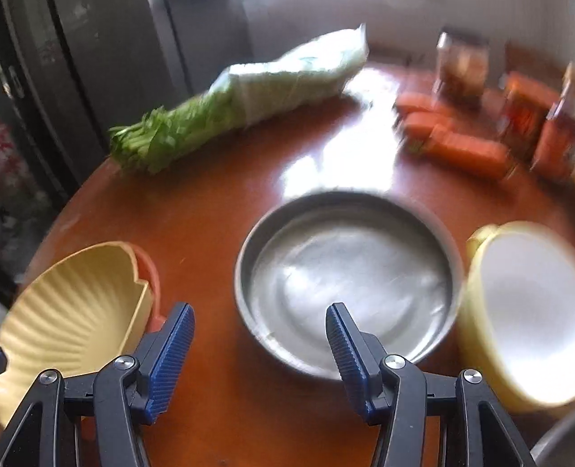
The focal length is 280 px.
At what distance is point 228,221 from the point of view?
228 mm

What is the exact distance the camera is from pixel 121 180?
295 mm

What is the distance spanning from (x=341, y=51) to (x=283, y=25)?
0.941 metres

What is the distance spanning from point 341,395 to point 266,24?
4.590ft

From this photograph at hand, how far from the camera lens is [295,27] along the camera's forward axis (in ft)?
3.350

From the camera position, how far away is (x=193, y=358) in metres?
0.148

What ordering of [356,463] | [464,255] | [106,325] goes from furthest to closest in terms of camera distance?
[464,255] → [106,325] → [356,463]

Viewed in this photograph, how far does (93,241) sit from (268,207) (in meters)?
0.177

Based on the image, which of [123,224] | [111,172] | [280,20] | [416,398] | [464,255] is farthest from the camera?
[280,20]

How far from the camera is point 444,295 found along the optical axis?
0.153 metres

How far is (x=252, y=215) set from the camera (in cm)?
23.0

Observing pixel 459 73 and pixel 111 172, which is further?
pixel 459 73

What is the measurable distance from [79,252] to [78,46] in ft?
3.342

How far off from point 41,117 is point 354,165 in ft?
5.237

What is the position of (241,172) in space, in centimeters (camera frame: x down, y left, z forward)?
(-6.2, 4.6, 27.5)

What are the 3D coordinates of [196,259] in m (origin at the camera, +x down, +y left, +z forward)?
(0.020, 0.068, 0.201)

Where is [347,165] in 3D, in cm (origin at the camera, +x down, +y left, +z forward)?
(-6.9, -6.2, 27.1)

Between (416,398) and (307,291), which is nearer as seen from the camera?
(416,398)

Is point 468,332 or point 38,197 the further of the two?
point 38,197

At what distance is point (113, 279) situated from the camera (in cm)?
16.3

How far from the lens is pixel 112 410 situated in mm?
49

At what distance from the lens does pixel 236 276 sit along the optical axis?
0.160 m

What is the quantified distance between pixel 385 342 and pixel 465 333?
0.157 ft
